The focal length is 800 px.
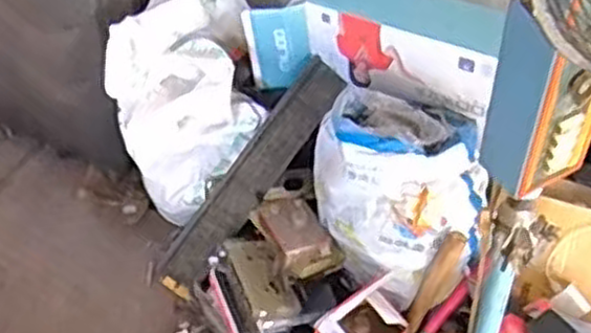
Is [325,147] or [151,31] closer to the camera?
[325,147]

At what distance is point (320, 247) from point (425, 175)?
0.736ft

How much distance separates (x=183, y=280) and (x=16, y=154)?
50.1 centimetres

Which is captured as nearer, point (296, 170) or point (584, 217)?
point (584, 217)

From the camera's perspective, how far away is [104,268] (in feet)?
4.953

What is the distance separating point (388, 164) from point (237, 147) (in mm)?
401

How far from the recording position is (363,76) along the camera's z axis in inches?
52.06

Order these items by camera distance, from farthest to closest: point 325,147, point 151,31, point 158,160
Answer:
point 158,160
point 151,31
point 325,147

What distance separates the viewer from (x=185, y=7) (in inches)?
53.44

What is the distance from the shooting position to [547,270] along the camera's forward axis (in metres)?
1.234

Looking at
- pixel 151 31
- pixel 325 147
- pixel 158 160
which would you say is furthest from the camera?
pixel 158 160

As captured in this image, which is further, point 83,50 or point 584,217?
point 83,50

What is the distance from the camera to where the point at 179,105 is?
51.44 inches

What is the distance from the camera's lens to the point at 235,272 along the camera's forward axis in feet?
4.285

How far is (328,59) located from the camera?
4.368 ft

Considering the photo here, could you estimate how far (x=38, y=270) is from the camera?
1.510 meters

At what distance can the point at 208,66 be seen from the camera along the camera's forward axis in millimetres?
1293

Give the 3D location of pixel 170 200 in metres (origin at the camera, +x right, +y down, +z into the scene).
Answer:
(-0.225, 0.061, 1.439)

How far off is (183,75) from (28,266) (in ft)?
1.672

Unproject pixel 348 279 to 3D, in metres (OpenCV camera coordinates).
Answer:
(0.088, 0.187, 1.322)

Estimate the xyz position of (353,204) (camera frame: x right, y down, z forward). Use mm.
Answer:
(85, 56, 1163)

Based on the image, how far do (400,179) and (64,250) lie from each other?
0.732 m

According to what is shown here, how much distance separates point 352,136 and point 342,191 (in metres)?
0.111
